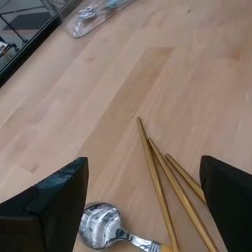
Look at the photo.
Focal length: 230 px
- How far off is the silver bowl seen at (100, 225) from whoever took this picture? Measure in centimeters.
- about 19.9 cm
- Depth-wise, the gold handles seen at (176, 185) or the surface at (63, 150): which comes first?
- the gold handles seen at (176, 185)
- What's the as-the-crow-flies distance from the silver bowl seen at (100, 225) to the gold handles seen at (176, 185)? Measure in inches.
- about 3.0 in
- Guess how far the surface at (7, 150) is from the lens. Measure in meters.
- about 0.339 m
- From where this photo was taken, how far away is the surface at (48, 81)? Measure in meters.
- about 0.422 m
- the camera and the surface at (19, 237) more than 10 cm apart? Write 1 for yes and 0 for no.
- 0
